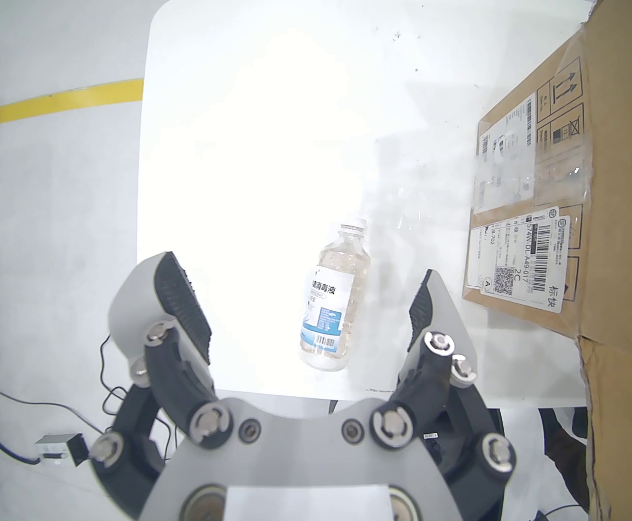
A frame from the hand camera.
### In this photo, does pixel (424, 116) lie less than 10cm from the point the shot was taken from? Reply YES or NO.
NO.

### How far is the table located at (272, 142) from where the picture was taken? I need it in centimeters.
33.8cm.

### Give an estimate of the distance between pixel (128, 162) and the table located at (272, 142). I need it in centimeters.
100.2cm.

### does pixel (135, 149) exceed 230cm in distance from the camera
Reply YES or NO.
NO.

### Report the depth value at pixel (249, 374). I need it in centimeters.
34.7cm.

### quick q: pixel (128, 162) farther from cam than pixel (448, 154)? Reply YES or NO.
YES.

